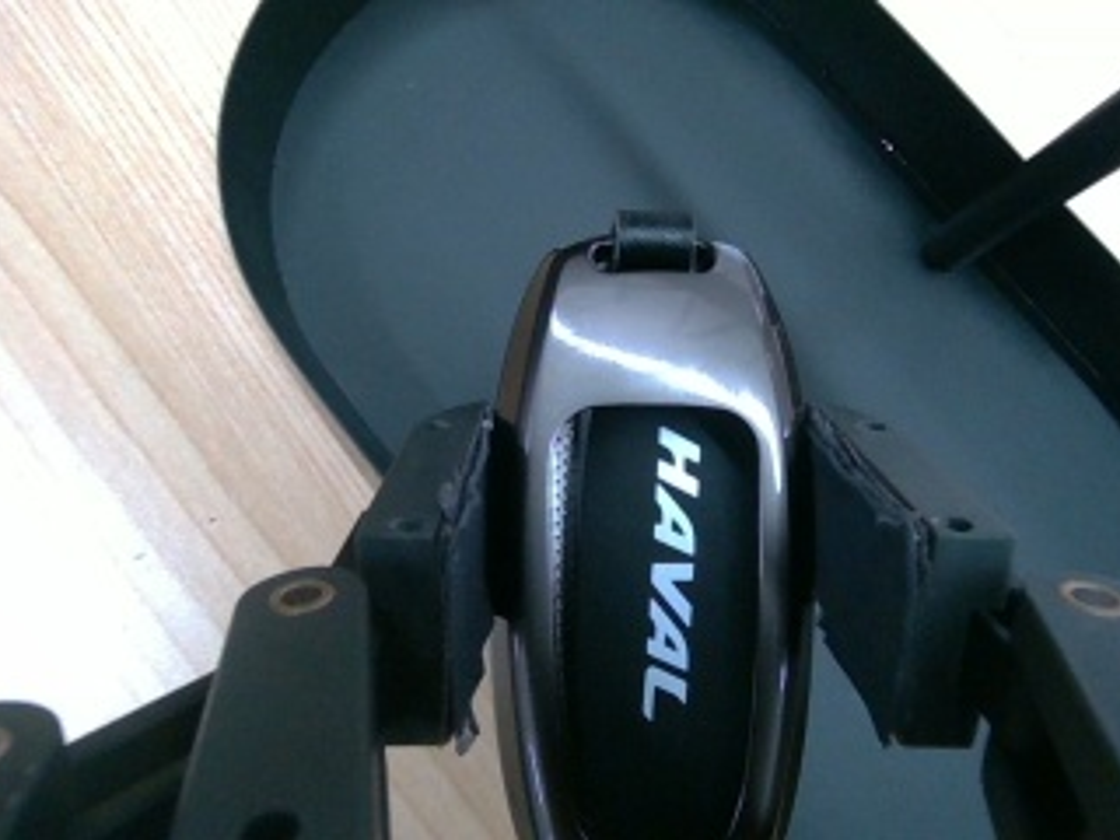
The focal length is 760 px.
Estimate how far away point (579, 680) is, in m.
0.083
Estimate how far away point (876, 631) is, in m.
0.073
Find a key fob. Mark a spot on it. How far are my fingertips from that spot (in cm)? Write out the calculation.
Where the fingertips would meet: pixel (643, 463), depth ≈ 11.2 cm
Key fob: pixel (652, 645), depth ≈ 8.2 cm
Forward = object depth - fingertip depth = 8.2 - 11.2 = -3.0 cm
Right of the fingertips ≈ -0.1 cm
Down from the fingertips ≈ 1.8 cm
Distance = √(forward² + right² + down²) = √((-3.0)² + (-0.1)² + 1.8²) = 3.5 cm
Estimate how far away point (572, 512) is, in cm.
8.3
